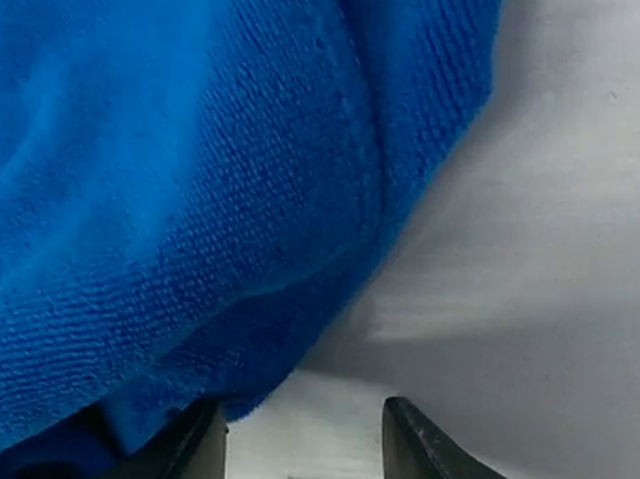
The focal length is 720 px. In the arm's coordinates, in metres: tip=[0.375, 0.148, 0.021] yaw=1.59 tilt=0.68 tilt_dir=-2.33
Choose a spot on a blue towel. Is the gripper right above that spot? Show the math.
Blue towel: at (211, 83)
Spot straight below the gripper: (328, 391)
Offset right in the picture ≈ 0.000 m
Offset up in the picture ≈ 0.068 m
Picture right, in the arm's axes = (cos(yaw), sin(yaw)) = (cos(1.59), sin(1.59)) = (-0.019, 1.000)
Picture up, in the arm's axes = (-sin(yaw), cos(yaw)) = (-1.000, -0.019)
Move = offset right * picture right + offset up * picture up = 0.000 * (-0.019, 1.000) + 0.068 * (-1.000, -0.019) = (-0.068, -0.001) m
Goal = tip + move = (0.375, 0.148) + (-0.068, -0.001) = (0.307, 0.147) m
Length of the move = sqrt((-0.068)^2 + (-0.001)^2) = 0.068 m
Lined up (within 0.02 m)? 0.068 >= 0.02, so no
